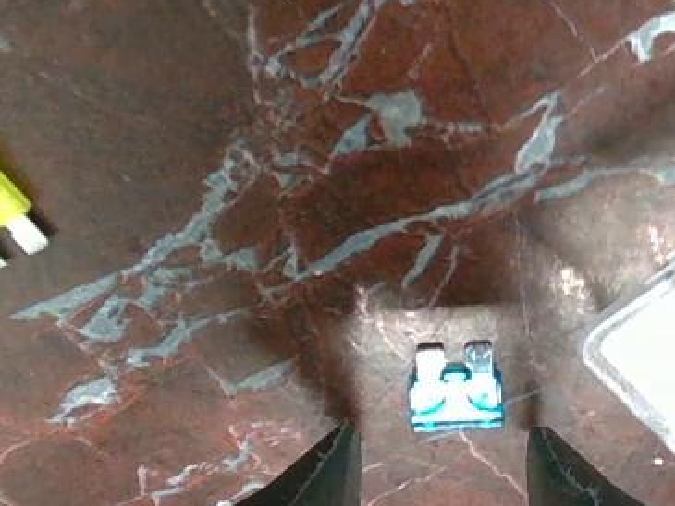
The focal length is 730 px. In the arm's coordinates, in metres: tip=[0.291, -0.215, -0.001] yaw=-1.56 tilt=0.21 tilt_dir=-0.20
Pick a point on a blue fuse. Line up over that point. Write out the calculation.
Blue fuse: pixel (454, 394)
Spot straight below the gripper: (415, 431)
Error right in the image ≈ 0.008 m
Error up in the image ≈ 0.010 m
Image right, in the arm's axes = (cos(yaw), sin(yaw)) = (cos(-1.56), sin(-1.56)) = (0.011, -1.000)
Image up, in the arm's axes = (-sin(yaw), cos(yaw)) = (1.000, 0.011)
Move = error right * image right + error up * image up = 0.008 * (0.011, -1.000) + 0.010 * (1.000, 0.011) = (0.010, -0.008) m
Goal = tip + move = (0.291, -0.215) + (0.010, -0.008) = (0.301, -0.223) m
Length of the move = sqrt(0.010^2 + (-0.008)^2) = 0.013 m
Lined up before the move (within 0.02 m)? 0.013 < 0.02, so yes
